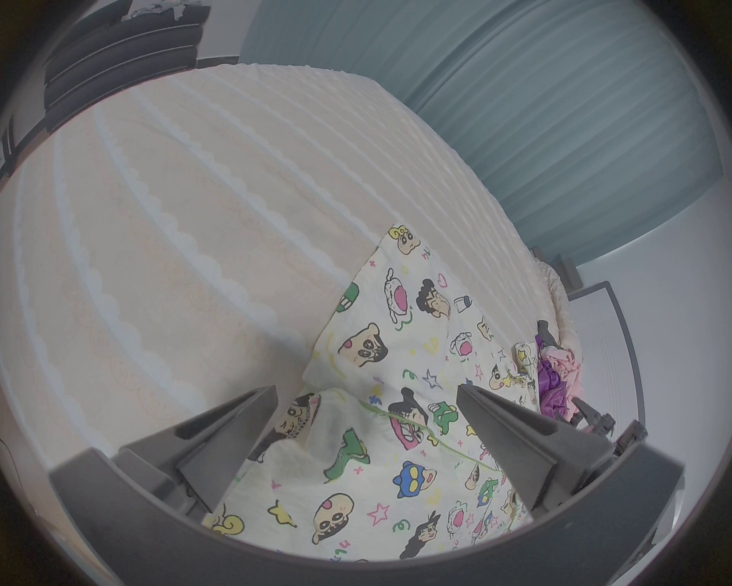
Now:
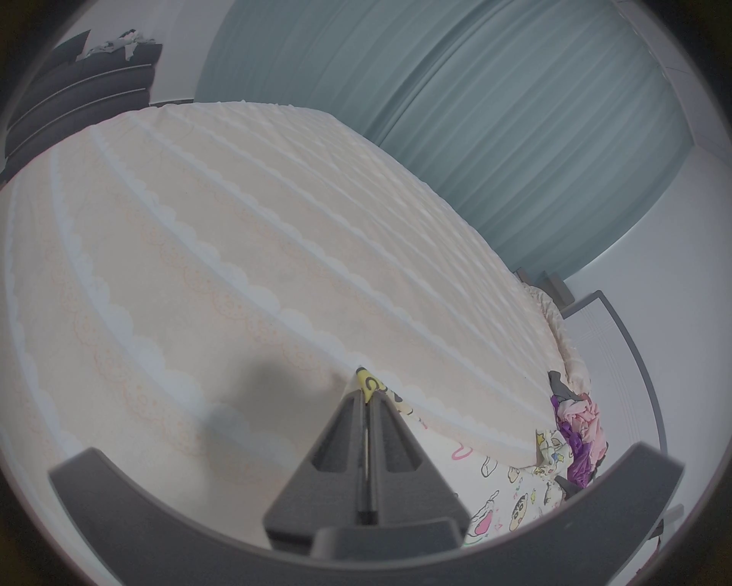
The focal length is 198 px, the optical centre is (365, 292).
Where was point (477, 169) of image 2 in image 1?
[505, 146]
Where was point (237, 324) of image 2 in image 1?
[345, 180]
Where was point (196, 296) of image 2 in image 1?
[326, 166]
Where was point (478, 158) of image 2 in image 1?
[507, 136]
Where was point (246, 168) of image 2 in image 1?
[333, 117]
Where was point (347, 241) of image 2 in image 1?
[392, 167]
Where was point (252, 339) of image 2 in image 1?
[352, 187]
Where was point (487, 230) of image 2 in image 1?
[508, 203]
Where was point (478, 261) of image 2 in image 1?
[487, 216]
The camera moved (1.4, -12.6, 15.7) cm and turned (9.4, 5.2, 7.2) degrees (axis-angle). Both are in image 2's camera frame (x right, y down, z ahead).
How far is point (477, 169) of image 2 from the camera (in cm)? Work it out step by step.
Same point in image 1: (505, 146)
Lens distortion: too large to triangulate
Depth ≈ 92.6 cm
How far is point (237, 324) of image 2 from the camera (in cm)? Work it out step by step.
Same point in image 1: (345, 180)
Lens distortion: too large to triangulate
Depth ≈ 11.1 cm
